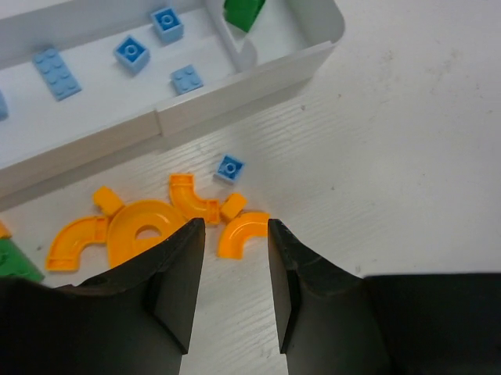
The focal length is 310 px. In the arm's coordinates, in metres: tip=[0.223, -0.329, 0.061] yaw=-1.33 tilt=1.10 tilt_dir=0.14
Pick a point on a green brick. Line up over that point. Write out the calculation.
Green brick: pixel (14, 263)
Where the gripper would land: (229, 232)
Offset right in the image ~ -0.120 m
Offset up in the image ~ -0.018 m
Image right, in the arm's axes = (cos(yaw), sin(yaw)) = (cos(-1.33), sin(-1.33)) = (0.238, -0.971)
Image up, in the arm's axes = (-sin(yaw), cos(yaw)) = (0.971, 0.238)
Move = offset right * image right + offset up * image up = -0.120 * (0.238, -0.971) + (-0.018) * (0.971, 0.238) = (-0.046, 0.112) m
Goal = tip + move = (0.223, -0.329) + (-0.046, 0.112) = (0.177, -0.217) m
Length of the move = sqrt((-0.046)**2 + 0.112**2) = 0.121 m
Lined up to begin with (within 0.02 m)? 0.121 >= 0.02, so no
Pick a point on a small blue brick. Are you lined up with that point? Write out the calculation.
Small blue brick: pixel (59, 80)
Where the gripper would land: (229, 232)
Offset right in the image ~ -0.107 m
Offset up in the image ~ 0.094 m
Image right, in the arm's axes = (cos(yaw), sin(yaw)) = (cos(-1.33), sin(-1.33)) = (0.238, -0.971)
Image up, in the arm's axes = (-sin(yaw), cos(yaw)) = (0.971, 0.238)
Move = offset right * image right + offset up * image up = -0.107 * (0.238, -0.971) + 0.094 * (0.971, 0.238) = (0.066, 0.126) m
Goal = tip + move = (0.223, -0.329) + (0.066, 0.126) = (0.289, -0.203) m
Length of the move = sqrt(0.066**2 + 0.126**2) = 0.142 m
Lined up (within 0.02 m)? 0.142 >= 0.02, so no
